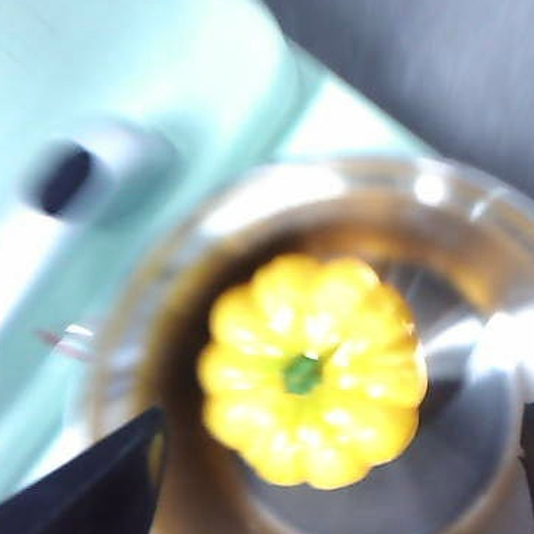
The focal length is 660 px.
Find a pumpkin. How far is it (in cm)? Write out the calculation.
Position in the image: (311, 387)
Endpoints: (198, 363), (427, 380)
Size in pixels = √((427 − 198)² + (380 − 363)²) = 230 px
Physical size ≈ 7.7 cm
Distance = focal length × physical size / size in pixels = 660 × 7.7 / 230 = 22.1 cm
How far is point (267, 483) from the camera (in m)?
0.243
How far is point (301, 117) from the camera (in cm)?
27.6
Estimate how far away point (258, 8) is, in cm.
23.6
